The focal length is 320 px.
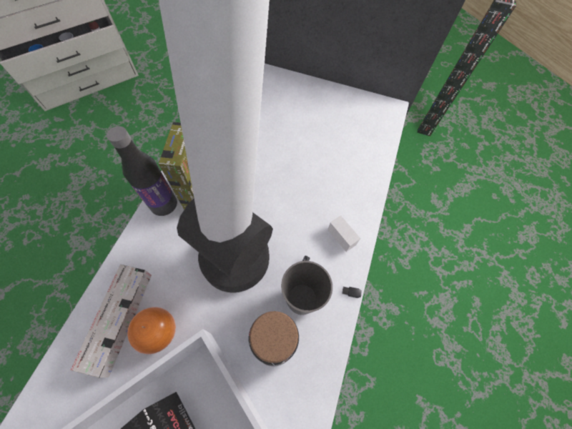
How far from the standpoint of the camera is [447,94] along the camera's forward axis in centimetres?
173.0

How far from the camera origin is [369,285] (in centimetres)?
158.7

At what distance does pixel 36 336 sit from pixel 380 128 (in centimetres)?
169.4

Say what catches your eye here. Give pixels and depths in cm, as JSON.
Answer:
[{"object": "box", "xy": [111, 322], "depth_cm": 55.4}, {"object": "jar", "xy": [274, 338], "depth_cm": 44.8}, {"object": "bottle", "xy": [143, 174], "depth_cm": 55.8}, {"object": "plug", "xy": [352, 292], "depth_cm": 62.1}]

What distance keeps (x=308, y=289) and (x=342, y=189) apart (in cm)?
24.5

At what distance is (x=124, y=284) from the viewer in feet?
1.913

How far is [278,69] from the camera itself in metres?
0.900

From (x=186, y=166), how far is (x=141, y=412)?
0.382m

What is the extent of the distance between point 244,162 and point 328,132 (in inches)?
20.02

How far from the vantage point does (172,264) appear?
25.26 inches

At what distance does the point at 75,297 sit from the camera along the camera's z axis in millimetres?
1518

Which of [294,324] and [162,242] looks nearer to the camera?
[294,324]

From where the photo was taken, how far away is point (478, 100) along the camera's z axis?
7.147 ft

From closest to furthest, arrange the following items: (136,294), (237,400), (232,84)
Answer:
(232,84) → (237,400) → (136,294)

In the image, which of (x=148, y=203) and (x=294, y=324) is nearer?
(x=294, y=324)

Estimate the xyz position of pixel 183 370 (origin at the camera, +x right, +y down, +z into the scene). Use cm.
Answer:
(-17.9, 27.2, 55.6)

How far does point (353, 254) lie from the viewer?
2.175ft

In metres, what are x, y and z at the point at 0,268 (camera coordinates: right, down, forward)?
(-1.410, 0.266, 1.568)
